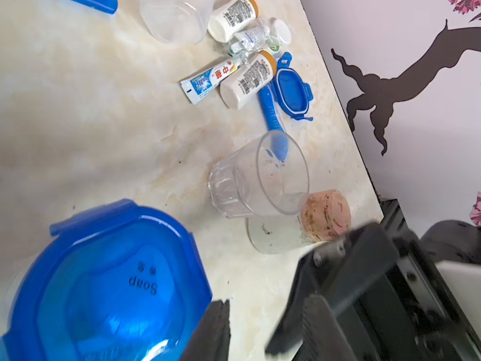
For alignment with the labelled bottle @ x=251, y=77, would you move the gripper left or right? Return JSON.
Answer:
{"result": "left"}
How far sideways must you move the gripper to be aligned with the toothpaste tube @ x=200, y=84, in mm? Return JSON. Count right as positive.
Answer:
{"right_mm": -79}
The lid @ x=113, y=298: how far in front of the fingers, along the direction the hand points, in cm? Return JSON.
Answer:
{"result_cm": 3.1}
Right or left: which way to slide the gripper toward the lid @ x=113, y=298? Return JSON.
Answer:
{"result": "left"}
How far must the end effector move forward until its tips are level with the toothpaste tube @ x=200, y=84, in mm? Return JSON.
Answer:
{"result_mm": 322}
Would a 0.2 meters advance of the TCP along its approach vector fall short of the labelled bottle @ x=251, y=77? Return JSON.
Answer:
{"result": true}
